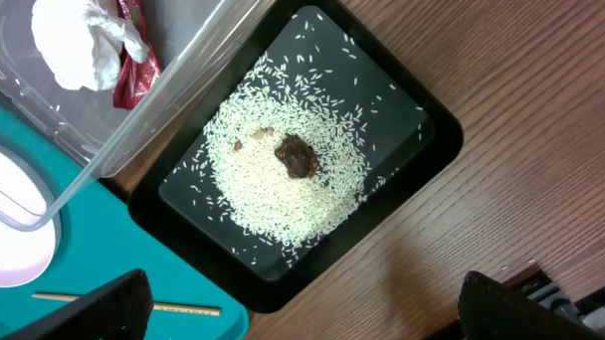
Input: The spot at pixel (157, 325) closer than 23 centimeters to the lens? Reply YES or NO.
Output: NO.
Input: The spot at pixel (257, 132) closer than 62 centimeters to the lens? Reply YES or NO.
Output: YES.
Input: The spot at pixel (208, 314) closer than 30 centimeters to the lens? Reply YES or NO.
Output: NO.
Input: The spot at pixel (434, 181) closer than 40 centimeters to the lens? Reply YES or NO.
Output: YES.
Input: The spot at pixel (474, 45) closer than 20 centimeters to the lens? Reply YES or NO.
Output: NO.
